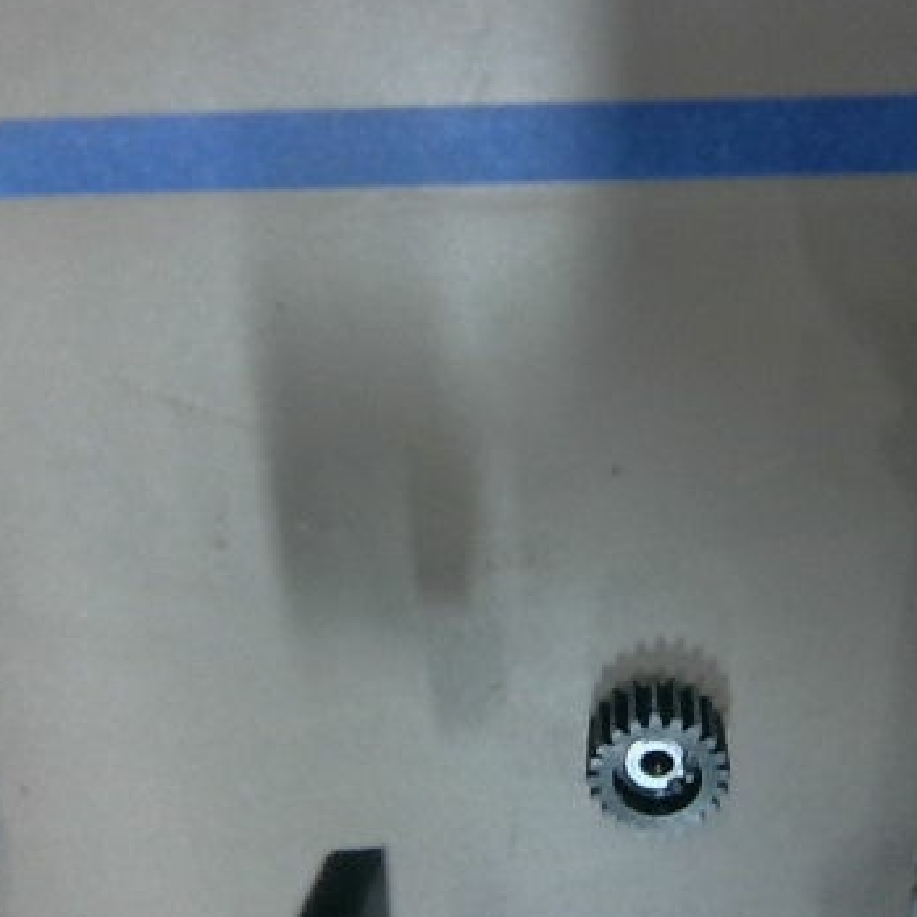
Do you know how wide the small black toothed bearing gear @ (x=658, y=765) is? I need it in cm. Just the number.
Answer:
2
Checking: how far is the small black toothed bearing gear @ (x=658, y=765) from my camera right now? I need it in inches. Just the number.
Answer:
7
